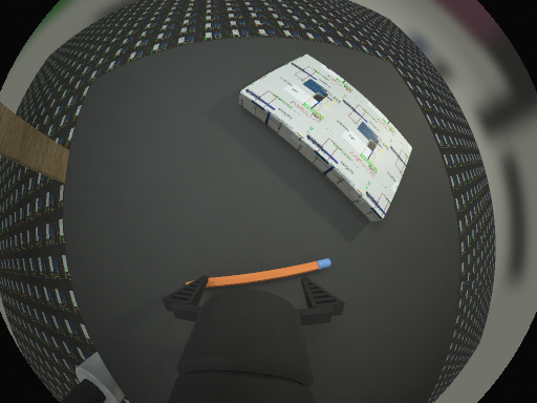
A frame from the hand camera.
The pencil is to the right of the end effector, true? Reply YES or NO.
YES

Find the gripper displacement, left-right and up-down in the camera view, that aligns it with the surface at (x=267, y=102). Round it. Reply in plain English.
Approximately 1 cm right and 16 cm up.

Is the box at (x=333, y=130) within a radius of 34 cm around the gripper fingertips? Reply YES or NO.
YES

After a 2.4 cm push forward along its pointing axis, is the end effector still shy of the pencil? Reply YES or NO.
NO

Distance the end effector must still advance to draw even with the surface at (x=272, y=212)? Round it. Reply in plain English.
4 cm ahead.

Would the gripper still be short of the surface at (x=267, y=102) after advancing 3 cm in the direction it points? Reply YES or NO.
YES

